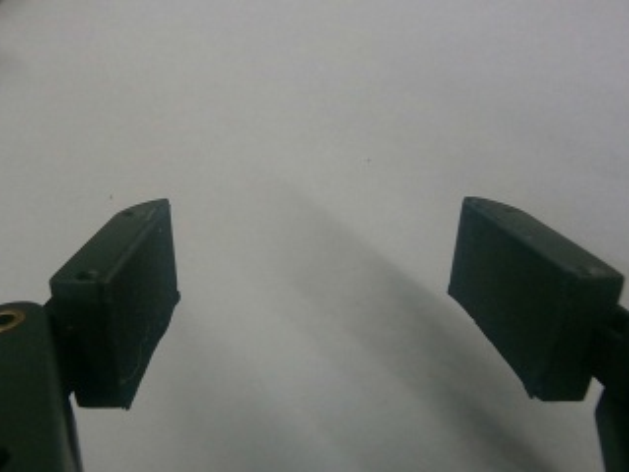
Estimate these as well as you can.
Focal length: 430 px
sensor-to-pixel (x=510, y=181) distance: 14.3 centimetres.
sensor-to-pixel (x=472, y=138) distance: 15.4 centimetres.
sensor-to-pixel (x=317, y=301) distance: 13.8 centimetres.
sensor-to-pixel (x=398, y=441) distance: 11.5 centimetres.
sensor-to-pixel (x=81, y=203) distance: 18.4 centimetres.
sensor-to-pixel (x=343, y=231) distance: 14.8 centimetres.
